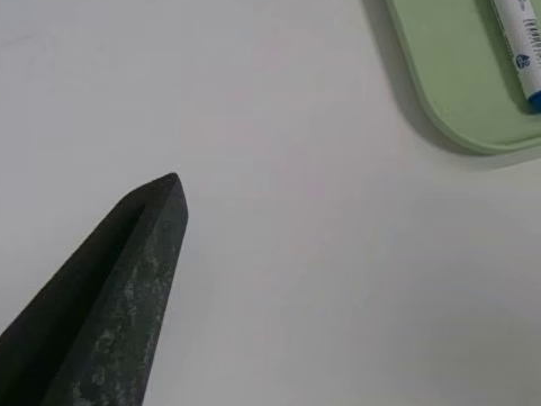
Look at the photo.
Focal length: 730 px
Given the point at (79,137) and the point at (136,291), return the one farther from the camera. point at (79,137)
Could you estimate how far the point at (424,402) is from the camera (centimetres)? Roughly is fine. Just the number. 28
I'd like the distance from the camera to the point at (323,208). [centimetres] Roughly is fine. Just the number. 29
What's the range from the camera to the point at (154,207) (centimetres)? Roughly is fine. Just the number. 12
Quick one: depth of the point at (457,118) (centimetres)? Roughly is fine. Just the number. 31
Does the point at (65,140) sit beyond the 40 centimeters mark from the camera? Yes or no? no
